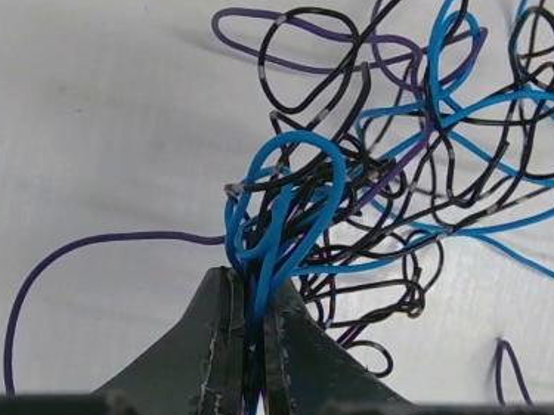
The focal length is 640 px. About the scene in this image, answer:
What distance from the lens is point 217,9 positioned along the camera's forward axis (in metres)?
0.21

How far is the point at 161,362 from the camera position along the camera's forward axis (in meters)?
0.09

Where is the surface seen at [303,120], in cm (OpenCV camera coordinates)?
(0.8, -2.9, 21.1)

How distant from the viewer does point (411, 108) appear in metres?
0.21

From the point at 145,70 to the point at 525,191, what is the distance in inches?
5.31

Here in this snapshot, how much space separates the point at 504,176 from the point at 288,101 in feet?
0.26

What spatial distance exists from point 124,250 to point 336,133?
0.260 ft

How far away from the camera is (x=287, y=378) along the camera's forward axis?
0.272 ft

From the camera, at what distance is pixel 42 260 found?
0.20 m

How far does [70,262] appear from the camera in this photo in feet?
0.67

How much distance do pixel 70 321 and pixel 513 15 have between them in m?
0.18

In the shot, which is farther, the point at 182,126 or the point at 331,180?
the point at 182,126

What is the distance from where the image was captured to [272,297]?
0.392ft

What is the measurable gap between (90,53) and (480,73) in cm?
13.0

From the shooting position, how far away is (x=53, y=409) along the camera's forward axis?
0.03 m

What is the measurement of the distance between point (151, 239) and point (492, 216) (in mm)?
116

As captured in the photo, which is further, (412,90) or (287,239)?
(412,90)

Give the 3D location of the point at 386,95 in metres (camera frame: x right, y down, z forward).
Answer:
(0.036, -0.037, 0.214)

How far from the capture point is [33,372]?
20.6 cm

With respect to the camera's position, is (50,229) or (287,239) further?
(50,229)

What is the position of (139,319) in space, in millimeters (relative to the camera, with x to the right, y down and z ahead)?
(-46, 37, 209)
